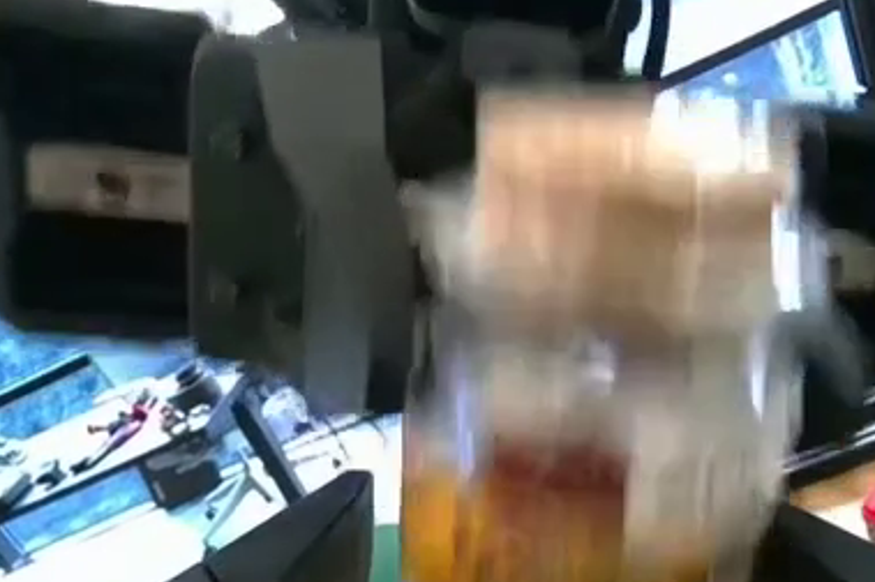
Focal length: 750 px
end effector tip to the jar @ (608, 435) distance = 4.4 cm
